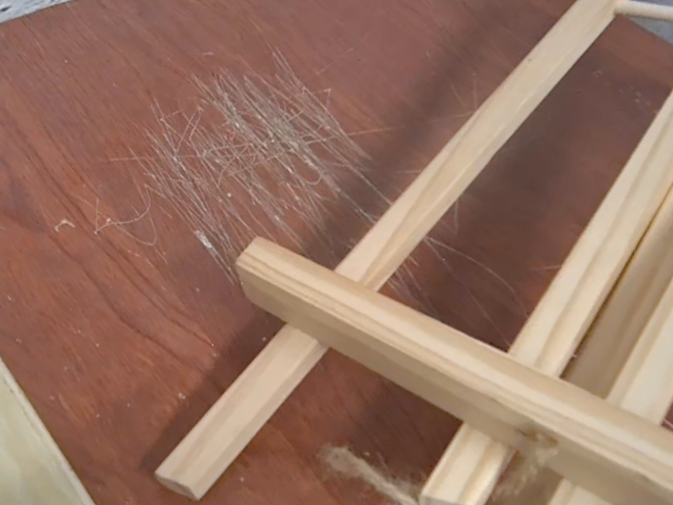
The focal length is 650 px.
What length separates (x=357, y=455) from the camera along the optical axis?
255 mm

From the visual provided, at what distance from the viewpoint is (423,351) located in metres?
0.226

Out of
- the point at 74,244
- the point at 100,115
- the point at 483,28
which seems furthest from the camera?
the point at 483,28

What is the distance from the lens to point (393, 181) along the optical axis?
13.89 inches

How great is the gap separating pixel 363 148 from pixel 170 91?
0.367 feet

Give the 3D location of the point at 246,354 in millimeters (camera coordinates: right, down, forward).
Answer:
(-39, 40, 270)

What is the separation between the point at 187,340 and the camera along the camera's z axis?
0.877 feet

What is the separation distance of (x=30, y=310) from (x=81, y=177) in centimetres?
7.9

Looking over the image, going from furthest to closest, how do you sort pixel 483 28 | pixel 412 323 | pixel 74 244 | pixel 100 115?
pixel 483 28, pixel 100 115, pixel 74 244, pixel 412 323

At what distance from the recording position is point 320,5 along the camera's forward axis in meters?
0.443

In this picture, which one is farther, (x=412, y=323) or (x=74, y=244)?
(x=74, y=244)

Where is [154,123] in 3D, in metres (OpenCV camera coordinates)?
(-0.101, -0.066, 0.344)

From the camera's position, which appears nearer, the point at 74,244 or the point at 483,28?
the point at 74,244

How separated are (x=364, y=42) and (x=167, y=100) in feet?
0.444

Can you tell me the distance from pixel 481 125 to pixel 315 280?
10.9cm

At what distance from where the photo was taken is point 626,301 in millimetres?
261

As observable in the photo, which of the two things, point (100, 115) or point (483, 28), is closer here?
point (100, 115)

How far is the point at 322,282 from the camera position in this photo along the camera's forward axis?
24.3 centimetres

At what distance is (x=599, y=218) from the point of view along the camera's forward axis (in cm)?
27.5

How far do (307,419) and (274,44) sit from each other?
0.777 ft

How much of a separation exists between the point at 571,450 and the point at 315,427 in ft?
0.297

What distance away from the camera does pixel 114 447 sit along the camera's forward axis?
9.13 inches

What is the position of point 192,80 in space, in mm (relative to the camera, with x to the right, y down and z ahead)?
(-86, -94, 372)
